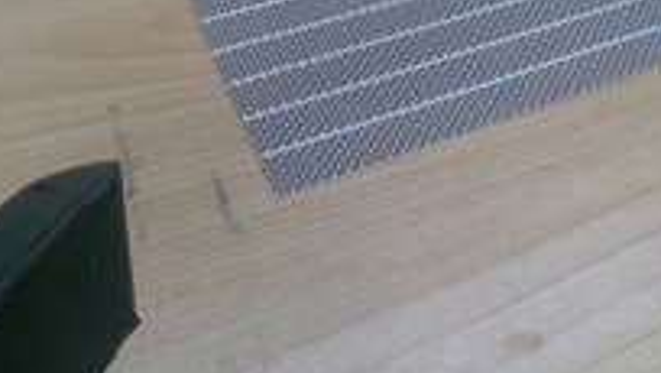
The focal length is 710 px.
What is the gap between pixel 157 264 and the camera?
17.0 cm

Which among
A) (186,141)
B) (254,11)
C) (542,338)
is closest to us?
(542,338)

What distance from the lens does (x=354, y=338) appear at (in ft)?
0.53

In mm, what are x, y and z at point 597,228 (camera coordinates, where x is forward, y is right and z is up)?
(178, 68, -11)

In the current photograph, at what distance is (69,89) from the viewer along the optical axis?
0.20m

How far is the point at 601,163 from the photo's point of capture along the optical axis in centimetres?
18.7

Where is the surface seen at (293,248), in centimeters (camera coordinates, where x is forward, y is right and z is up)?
(17.3, -0.9, -1.5)

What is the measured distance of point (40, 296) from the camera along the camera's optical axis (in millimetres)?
74

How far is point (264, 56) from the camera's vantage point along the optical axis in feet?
0.66

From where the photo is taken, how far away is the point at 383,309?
0.17 metres

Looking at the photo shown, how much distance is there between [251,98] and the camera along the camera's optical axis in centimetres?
19.5

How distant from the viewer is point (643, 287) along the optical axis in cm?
17.0

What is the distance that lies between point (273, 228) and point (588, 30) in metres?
0.12

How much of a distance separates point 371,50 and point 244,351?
0.307 feet

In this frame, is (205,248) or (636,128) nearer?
(205,248)

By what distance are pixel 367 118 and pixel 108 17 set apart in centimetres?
8.3

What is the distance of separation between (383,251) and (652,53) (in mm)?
106

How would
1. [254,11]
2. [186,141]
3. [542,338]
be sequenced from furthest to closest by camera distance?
[254,11] > [186,141] > [542,338]

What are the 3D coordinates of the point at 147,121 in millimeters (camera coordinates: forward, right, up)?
(190, -49, 18)

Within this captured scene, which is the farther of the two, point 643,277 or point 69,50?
point 69,50

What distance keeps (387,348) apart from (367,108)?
0.07m

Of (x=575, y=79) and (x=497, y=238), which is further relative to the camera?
(x=575, y=79)

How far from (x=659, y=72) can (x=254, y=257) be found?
130mm
